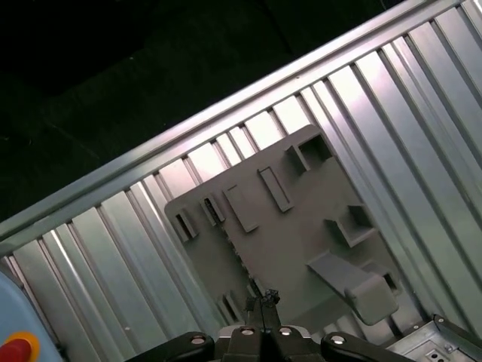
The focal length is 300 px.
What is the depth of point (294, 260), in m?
0.351
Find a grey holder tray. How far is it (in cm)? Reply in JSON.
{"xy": [282, 222], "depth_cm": 35.2}
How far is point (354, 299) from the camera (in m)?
0.215
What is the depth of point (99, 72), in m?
1.173
